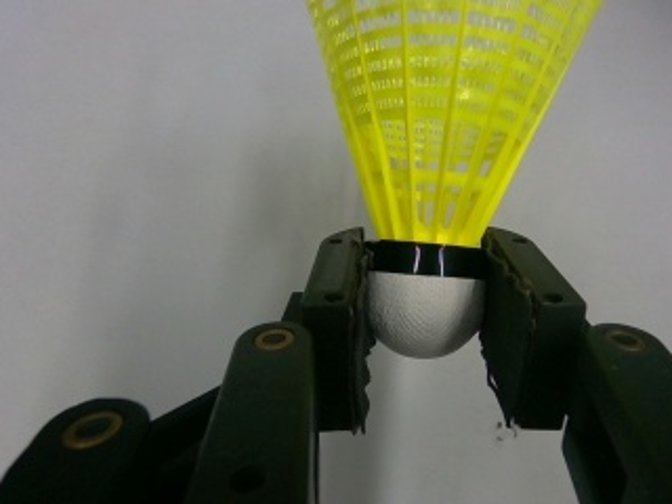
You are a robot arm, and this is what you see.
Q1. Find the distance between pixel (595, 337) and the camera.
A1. 6.4cm.

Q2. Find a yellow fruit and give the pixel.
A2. Not in the image.

